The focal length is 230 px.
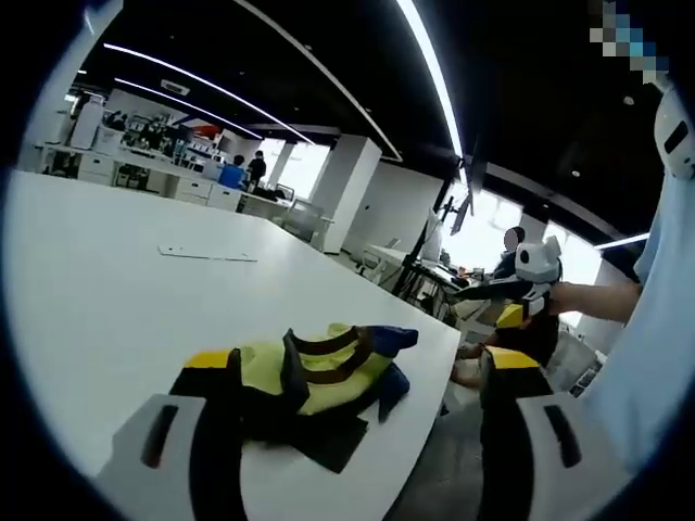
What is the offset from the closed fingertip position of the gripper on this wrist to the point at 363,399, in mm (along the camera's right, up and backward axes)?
(9, -149, -146)

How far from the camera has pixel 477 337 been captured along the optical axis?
1541mm

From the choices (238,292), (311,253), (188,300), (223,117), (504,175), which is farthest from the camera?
(223,117)

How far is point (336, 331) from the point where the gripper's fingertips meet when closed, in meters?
0.30

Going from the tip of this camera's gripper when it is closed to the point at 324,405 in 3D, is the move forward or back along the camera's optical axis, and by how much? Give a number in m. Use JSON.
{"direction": "forward", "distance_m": 0.074}

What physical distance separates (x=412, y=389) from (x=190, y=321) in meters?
0.36

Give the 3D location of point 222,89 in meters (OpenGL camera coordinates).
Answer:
(-2.813, 3.423, -3.156)

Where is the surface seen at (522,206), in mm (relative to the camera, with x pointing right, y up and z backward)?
(3505, 1031, -3878)

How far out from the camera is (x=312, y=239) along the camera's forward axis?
9.836 ft

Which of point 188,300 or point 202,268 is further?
point 202,268

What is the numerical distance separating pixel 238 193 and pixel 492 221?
4.52m

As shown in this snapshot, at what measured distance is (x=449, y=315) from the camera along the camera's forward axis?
1.77m

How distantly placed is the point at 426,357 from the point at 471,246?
434.0cm

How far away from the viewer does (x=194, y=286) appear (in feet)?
1.10

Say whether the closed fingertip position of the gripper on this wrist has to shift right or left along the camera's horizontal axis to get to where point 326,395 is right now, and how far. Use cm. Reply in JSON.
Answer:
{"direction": "left", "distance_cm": 3.1}

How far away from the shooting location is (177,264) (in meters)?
0.36

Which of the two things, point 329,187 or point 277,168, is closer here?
point 329,187

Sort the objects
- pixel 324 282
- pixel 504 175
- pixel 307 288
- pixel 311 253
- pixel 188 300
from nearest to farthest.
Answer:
1. pixel 188 300
2. pixel 307 288
3. pixel 324 282
4. pixel 311 253
5. pixel 504 175

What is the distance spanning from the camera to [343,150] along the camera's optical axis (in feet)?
14.30

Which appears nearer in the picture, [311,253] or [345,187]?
[311,253]

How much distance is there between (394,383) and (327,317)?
0.22m

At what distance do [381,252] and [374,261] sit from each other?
86.3 centimetres

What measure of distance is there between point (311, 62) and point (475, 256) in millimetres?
4461

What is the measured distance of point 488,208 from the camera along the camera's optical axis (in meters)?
4.18

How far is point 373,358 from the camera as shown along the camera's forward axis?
26.5cm

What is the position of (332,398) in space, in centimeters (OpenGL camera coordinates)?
(-2.7, -15.4, -21.0)

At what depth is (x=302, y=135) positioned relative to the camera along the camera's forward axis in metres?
5.51
